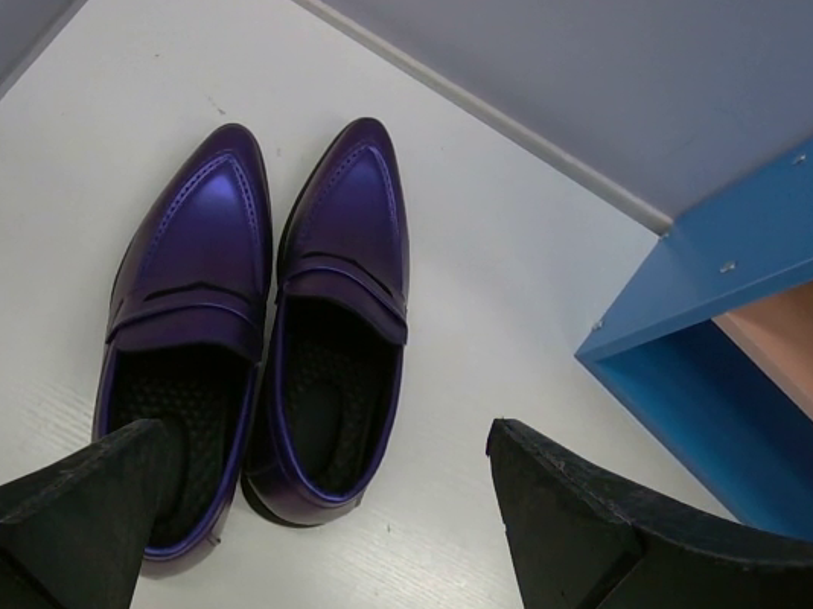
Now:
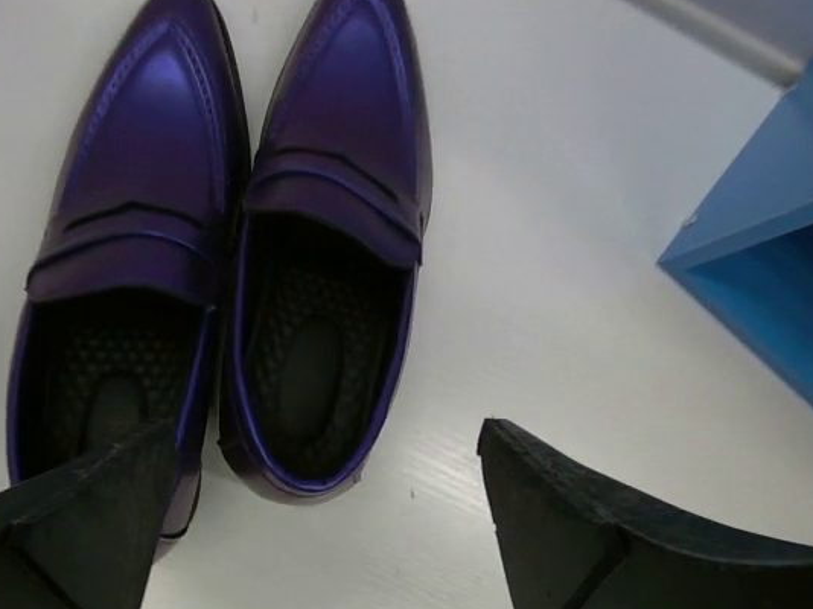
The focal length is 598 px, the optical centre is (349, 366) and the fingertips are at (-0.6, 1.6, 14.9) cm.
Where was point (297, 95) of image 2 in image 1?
[318, 214]
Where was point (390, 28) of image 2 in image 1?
[386, 171]
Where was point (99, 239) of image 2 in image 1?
[174, 308]
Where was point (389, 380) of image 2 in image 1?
[385, 428]
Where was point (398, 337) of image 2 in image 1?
[391, 396]
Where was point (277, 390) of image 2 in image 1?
[292, 434]
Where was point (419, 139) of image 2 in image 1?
[404, 251]
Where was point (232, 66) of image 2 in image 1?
[266, 188]
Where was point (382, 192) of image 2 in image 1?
[382, 288]
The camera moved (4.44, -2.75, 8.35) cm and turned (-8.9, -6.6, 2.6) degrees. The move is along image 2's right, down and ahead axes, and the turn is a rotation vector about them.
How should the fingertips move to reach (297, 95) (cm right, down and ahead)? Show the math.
Match in image 1: (318, 214)
Lens distortion: small
Corrected for the turn = (318, 214) rotated by (8.9, 6.6, -2.6) degrees = (378, 110)
Disparity in x = 378 − 297 = 81 px
Pixels from centre = 378 − 349 = 29 px
Depth = (focal length × move right − pixels from centre × move ahead) / disparity = (598 × 4.44 − 29 × 8.35) / 81 = (2655.12 − 242.15) / 81 = 2412.97 / 81 = 29.8 cm
Right of the camera = (x − centre x) × depth / focal length = (297 − 349) × 29.8 / 598 = -2.6 cm
Down from the camera = (y − centre y) × depth / focal length = (95 − 366) × 29.8 / 598 = -13.5 cm
Offset = (right, down, depth) − fingertips = (-2.6, -13.5, 29.8) − (-0.6, 1.6, 14.9) = (-2.0, -15.1, 14.9) cm
Between the fingers? no
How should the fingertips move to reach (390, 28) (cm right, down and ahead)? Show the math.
Match in image 1: (386, 171)
Lens distortion: small
Corrected for the turn = (386, 171) rotated by (8.9, 6.6, -2.6) degrees = (449, 55)
Disparity in x = 449 − 390 = 59 px
Pixels from centre = 449 − 349 = 100 px
Depth = (focal length × move right − pixels from centre × move ahead) / disparity = (598 × 4.44 − 100 × 8.35) / 59 = (2655.12 − 835) / 59 = 1820.12 / 59 = 30.8 cm
Right of the camera ≈ 2.1 cm
Down from the camera ≈ -17.6 cm
Offset = (right, down, depth) − fingertips = (2.1, -17.6, 30.8) − (-0.6, 1.6, 14.9) = (2.7, -19.2, 15.9) cm
Between the fingers? no
